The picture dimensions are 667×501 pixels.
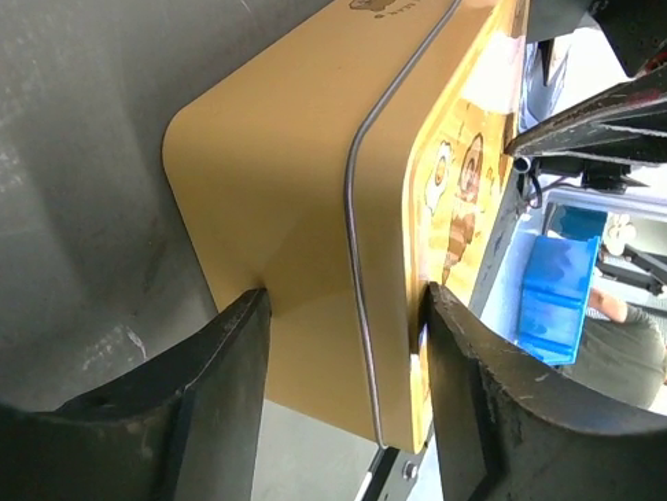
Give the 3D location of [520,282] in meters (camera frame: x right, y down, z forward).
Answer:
(0.333, 0.056, 0.948)

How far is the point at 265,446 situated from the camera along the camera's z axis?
217 mm

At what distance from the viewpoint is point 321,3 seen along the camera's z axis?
0.591 ft

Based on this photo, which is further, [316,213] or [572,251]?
[572,251]

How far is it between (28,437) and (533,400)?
0.059 m

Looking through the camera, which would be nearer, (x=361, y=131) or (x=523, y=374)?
(x=523, y=374)

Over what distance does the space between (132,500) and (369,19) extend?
147mm

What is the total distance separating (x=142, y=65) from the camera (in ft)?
0.391

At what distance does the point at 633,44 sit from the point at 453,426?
24.7 cm

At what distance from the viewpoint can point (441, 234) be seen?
5.71 inches

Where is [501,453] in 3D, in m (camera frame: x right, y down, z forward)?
(0.022, 0.027, 0.071)

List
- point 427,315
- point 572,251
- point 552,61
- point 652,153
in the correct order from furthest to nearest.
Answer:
1. point 572,251
2. point 552,61
3. point 652,153
4. point 427,315

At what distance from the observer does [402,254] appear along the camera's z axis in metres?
0.111

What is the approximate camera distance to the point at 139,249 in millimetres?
131

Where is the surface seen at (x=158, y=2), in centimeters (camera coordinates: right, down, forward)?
(-4.0, -5.6, 11.9)

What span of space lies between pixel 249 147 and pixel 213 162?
0.010 metres

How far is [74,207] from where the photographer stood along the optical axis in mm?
113

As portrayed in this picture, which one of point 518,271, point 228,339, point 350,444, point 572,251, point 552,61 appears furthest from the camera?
point 572,251

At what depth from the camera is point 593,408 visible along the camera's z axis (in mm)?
68

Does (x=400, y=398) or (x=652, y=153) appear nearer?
(x=400, y=398)

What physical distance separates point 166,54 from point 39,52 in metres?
0.032

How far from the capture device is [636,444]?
42mm

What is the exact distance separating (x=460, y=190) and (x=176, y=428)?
0.114 metres
